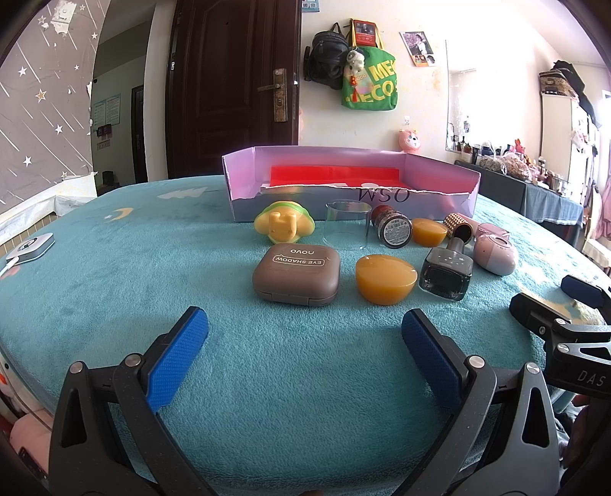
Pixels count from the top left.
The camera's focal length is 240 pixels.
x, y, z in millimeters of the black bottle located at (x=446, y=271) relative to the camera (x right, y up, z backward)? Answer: 86, -16, -122
